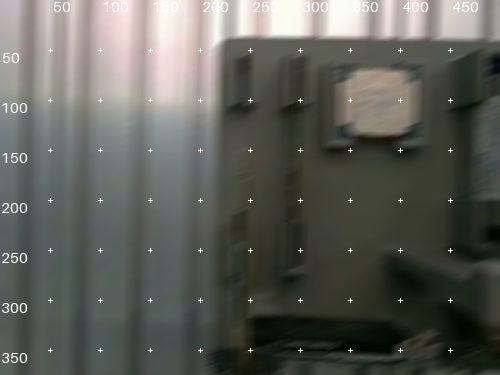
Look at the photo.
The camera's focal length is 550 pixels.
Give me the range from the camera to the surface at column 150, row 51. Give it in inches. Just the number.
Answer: 15.0
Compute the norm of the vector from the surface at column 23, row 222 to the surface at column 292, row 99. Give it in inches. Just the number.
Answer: 8.0
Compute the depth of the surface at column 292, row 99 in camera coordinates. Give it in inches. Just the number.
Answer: 14.1
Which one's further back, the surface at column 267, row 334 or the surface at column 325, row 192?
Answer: surface at column 325, row 192
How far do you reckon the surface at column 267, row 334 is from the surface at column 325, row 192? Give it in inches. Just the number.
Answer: 4.5
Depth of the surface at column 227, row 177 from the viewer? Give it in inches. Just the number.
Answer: 14.8
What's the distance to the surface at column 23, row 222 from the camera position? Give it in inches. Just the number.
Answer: 14.7
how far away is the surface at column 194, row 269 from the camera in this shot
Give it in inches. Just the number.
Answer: 15.0
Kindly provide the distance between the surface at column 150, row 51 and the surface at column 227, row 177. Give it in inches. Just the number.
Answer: 4.1
